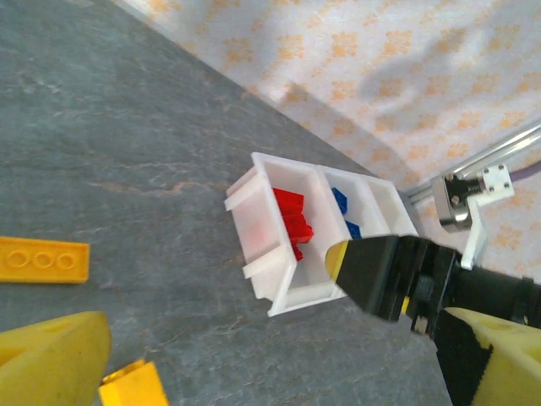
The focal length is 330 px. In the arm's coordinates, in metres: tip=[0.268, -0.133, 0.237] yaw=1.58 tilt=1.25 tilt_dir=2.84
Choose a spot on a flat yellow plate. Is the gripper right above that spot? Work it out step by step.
Flat yellow plate: at (42, 259)
Spot straight below the gripper: below the picture
Gap right in the picture: about -0.047 m
Gap up in the picture: about 0.095 m
Picture right, in the arm's axes = (cos(yaw), sin(yaw)) = (cos(1.58), sin(1.58)) = (-0.009, 1.000)
Picture up, in the arm's axes = (-sin(yaw), cos(yaw)) = (-1.000, -0.009)
Move = gap right * picture right + gap up * picture up = -0.047 * (-0.009, 1.000) + 0.095 * (-1.000, -0.009) = (-0.095, -0.048) m
Target = tip + move = (0.268, -0.133) + (-0.095, -0.048) = (0.173, -0.181) m
Distance to move = sqrt((-0.095)^2 + (-0.048)^2) = 0.106 m
Lined up (within 0.02 m)? 0.106 >= 0.02, so no
